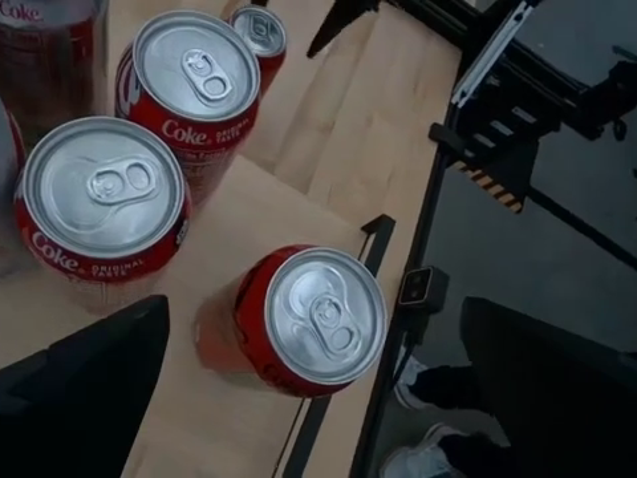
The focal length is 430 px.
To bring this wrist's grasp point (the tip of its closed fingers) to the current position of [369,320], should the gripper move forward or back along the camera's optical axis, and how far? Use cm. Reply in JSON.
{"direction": "forward", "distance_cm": 6.9}

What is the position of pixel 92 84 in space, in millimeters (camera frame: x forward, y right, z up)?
(206, -114, 78)

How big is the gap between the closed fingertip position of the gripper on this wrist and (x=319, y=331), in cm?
5.8

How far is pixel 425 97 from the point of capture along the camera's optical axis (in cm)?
63.5

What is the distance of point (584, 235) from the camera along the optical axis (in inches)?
79.98

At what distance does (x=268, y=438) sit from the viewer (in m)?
0.26

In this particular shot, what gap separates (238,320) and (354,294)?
0.161ft

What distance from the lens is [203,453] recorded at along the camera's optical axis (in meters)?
0.24

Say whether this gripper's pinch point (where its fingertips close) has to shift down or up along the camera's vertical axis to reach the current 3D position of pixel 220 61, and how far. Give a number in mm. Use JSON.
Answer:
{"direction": "up", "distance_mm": 96}

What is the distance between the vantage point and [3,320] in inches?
8.52

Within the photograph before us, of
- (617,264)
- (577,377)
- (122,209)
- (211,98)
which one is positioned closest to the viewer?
(577,377)

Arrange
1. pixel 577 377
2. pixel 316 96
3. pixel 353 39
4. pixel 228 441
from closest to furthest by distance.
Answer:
pixel 577 377 < pixel 228 441 < pixel 316 96 < pixel 353 39

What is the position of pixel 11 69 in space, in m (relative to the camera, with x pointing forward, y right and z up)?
(0.169, -0.130, 0.072)

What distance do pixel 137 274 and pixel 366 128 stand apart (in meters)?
0.46

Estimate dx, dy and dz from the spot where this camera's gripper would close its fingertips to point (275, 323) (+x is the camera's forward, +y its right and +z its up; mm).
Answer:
(52, -17, -12)

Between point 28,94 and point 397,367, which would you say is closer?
point 28,94

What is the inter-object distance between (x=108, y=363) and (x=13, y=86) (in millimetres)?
170

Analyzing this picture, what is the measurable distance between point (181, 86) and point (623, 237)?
2.48 m

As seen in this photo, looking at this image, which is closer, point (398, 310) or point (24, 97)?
point (24, 97)

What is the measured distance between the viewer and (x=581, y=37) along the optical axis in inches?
98.50

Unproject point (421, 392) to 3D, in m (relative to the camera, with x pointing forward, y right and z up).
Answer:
(1.306, 0.303, -0.458)

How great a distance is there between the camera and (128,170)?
0.505ft

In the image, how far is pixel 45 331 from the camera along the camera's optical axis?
224 millimetres

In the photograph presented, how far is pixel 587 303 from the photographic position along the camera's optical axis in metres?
1.91

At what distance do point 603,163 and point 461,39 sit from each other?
1.97 meters

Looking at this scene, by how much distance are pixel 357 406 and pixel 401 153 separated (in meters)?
0.33
